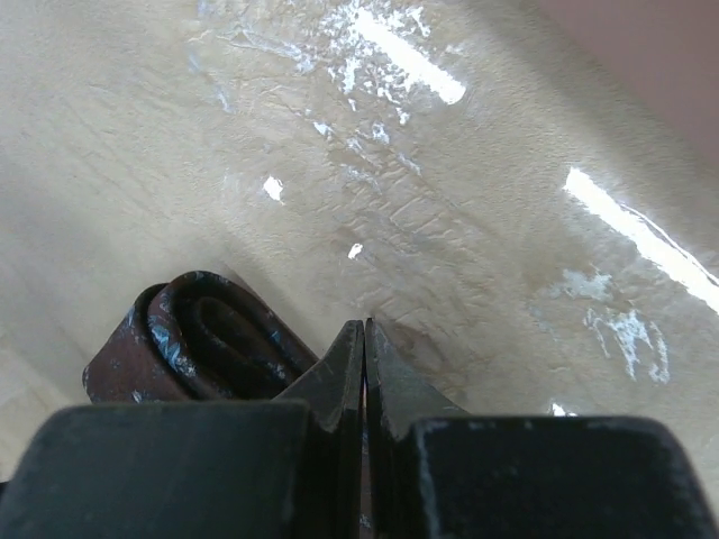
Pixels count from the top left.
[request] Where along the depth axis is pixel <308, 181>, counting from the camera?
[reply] 15.4 cm
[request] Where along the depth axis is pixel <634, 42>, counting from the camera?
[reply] 11.7 cm
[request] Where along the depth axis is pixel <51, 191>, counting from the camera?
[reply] 18.8 cm
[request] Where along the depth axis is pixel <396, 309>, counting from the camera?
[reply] 15.5 cm
